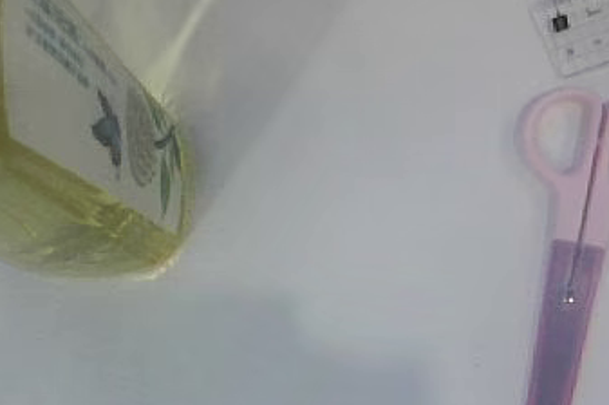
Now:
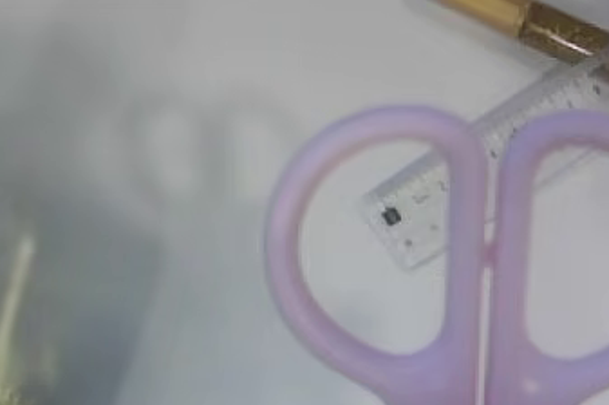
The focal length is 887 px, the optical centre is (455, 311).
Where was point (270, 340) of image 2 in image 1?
[418, 109]
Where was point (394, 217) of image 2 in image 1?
[563, 24]
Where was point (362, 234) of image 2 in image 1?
[527, 32]
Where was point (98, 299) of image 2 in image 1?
[271, 35]
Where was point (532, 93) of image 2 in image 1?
out of view
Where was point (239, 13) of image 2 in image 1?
out of view
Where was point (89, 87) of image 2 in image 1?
out of view
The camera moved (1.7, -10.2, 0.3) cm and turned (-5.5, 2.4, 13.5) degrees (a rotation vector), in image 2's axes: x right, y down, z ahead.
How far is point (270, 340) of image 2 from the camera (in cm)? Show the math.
Match in image 1: (418, 109)
Lens distortion: small
Without the rotation = (418, 109) rotated by (5.5, -2.4, -13.5) degrees = (322, 36)
Parallax in y = 36 - 340 = -304 px
Pixels from centre = 36 - 311 = -275 px
Depth = (focal length * move down - pixels from centre * move ahead) / parallax = (887 * (-10.2) - (-275) * 0.3) / (-304) = (-9047.4 - (-82.5)) / (-304) = -8964.9 / (-304) = 29.5 cm
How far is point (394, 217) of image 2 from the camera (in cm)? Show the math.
Match in image 1: (563, 24)
Lens distortion: small
Without the rotation = (563, 24) rotated by (5.5, -2.4, -13.5) degrees = (447, -86)
Parallax in y = -86 - 217 = -303 px
Pixels from centre = -86 - 311 = -397 px
Depth = (focal length * move down - pixels from centre * move ahead) / parallax = (887 * (-10.2) - (-397) * 0.3) / (-303) = (-9047.4 - (-119.1)) / (-303) = -8928.3 / (-303) = 29.5 cm
